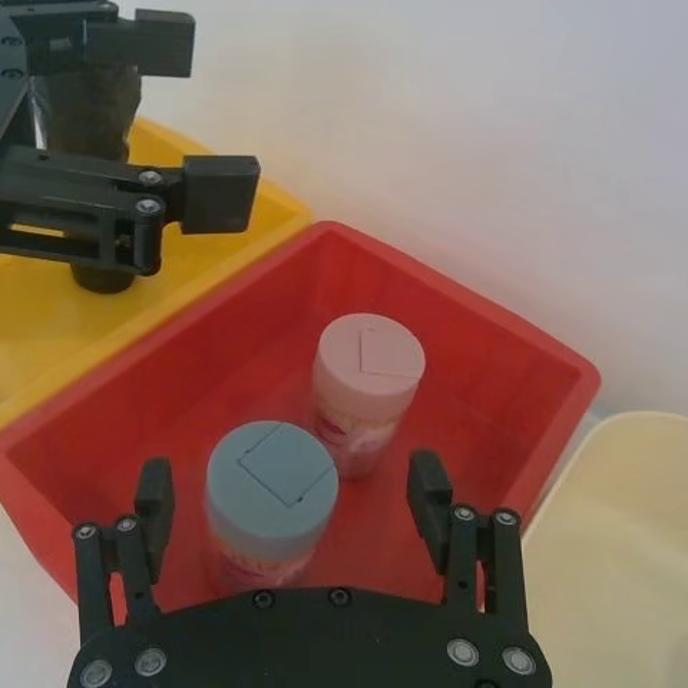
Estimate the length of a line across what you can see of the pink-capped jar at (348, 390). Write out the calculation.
Physical size ≈ 4.5 cm
Edges: (312, 376), (403, 413)
Apparent size = √((403 − 312)² + (413 − 376)²) = 98 px
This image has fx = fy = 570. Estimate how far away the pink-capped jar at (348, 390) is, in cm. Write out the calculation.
Depth = focal length × physical size ÷ apparent size = 570 × 4.5 ÷ 98 = 26.2 cm
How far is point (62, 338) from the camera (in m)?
0.356
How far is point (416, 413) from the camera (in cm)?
33.5
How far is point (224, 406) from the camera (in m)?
0.331
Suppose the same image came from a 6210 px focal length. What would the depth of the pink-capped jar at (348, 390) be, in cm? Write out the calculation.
Depth = focal length × physical size ÷ apparent size = 6210 × 4.5 ÷ 98 = 285.2 cm
